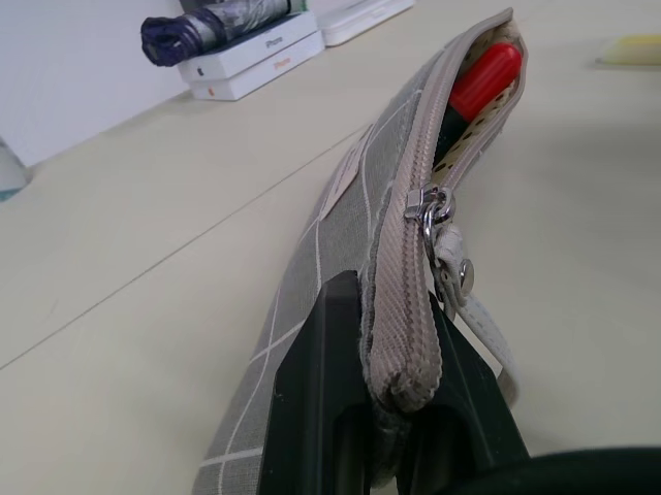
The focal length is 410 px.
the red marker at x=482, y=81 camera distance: 6 in
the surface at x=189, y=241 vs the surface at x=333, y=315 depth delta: 8 in
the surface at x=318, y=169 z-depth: 12 in
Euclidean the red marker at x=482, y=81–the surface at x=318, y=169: 7 in
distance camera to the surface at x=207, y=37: 19 in
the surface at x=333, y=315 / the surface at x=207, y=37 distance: 20 in
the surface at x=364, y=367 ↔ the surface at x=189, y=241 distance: 9 in
